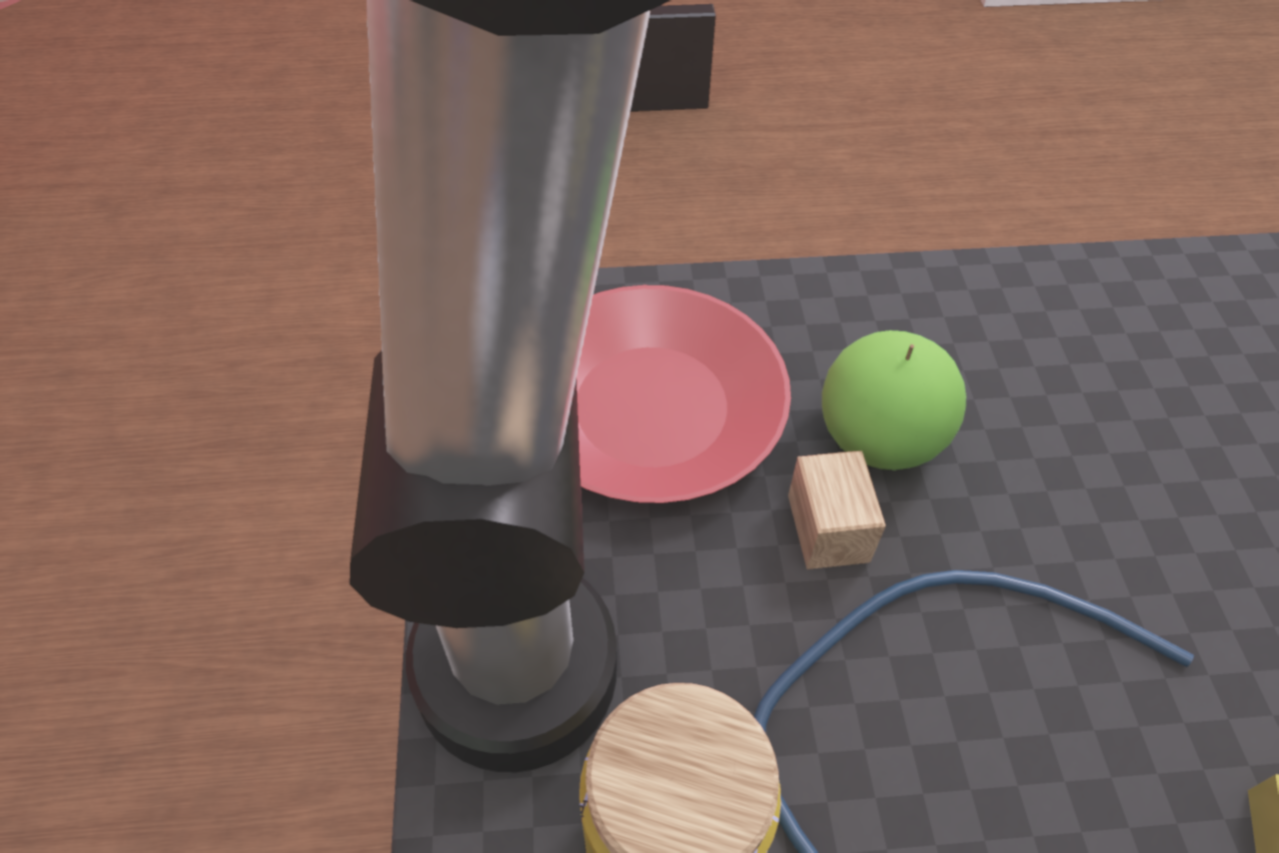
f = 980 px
which one closer to camera, the plate near (674, 395) or the spot at (477, 8)? Reply in plain English.
The nearer one is the spot at (477, 8).
Report the depth value at the block near (835, 509). Reply in plain English.
I'd say 49 cm.
What's the front-to-back distance from the spot at (766, 349) to the spot at (28, 39), relative to the camera? Reply in plain English.
Estimated 174 cm.
